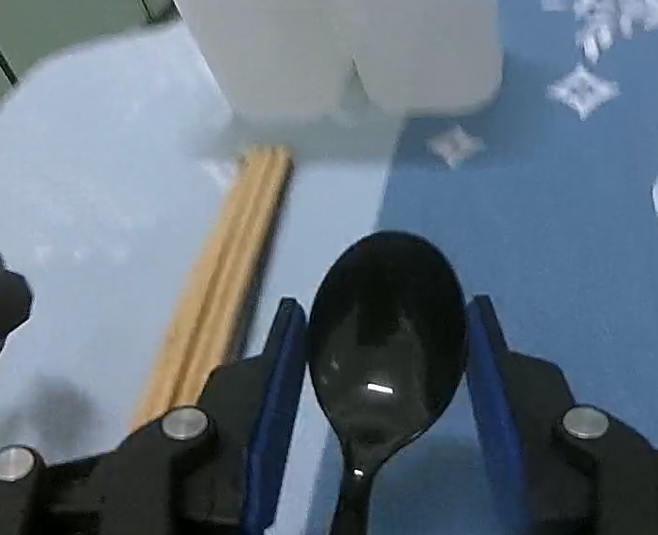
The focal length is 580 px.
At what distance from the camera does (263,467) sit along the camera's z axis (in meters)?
0.083

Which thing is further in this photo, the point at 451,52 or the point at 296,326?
the point at 451,52

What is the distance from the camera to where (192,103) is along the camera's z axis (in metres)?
0.317

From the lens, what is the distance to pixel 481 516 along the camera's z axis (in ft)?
0.480

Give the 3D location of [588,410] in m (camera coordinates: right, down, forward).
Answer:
(0.039, 0.023, 0.080)

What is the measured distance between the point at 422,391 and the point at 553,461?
3.8 cm

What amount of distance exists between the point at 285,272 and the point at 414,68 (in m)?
0.102

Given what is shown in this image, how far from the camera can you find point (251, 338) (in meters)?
0.207

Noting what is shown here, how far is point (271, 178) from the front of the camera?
0.245 m

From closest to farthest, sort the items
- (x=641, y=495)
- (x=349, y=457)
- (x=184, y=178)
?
(x=641, y=495)
(x=349, y=457)
(x=184, y=178)

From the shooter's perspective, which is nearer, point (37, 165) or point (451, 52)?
point (451, 52)

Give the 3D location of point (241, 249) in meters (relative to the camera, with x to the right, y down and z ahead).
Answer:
(-0.034, -0.007, 0.225)

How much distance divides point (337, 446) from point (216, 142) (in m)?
0.175

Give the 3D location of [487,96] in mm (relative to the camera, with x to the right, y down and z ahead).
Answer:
(70, -75, 242)

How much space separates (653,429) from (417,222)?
0.376 feet

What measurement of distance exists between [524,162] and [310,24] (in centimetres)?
11.1

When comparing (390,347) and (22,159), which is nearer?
(390,347)

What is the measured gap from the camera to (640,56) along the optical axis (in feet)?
0.761

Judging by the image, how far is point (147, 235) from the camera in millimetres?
259

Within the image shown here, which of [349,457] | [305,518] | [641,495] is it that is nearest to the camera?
[641,495]

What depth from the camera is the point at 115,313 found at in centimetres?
23.5

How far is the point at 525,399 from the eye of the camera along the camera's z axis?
88mm

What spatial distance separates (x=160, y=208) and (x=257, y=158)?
55mm
